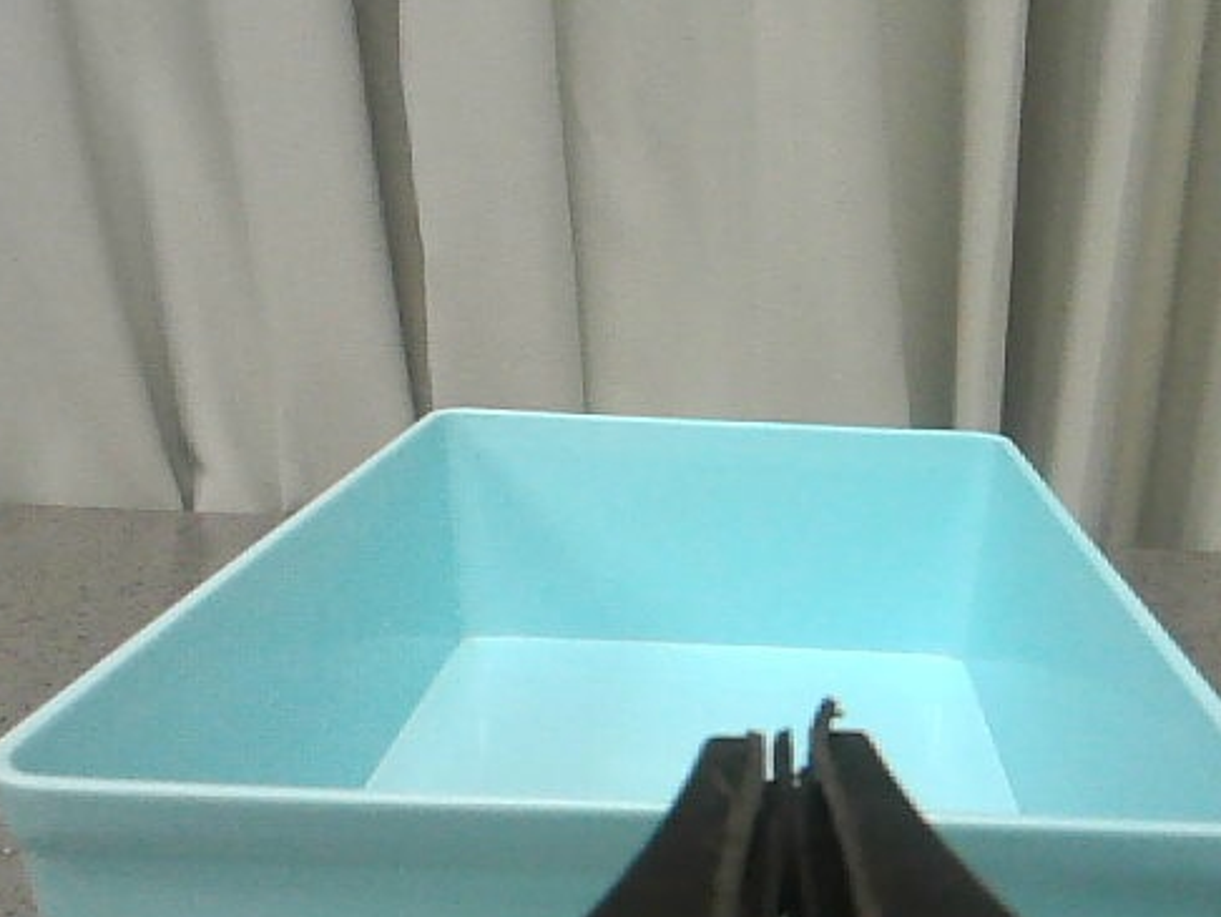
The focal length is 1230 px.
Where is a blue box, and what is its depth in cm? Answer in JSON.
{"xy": [337, 797], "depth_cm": 21.3}
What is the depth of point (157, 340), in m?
0.68
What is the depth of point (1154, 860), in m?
0.22
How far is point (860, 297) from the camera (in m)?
0.67
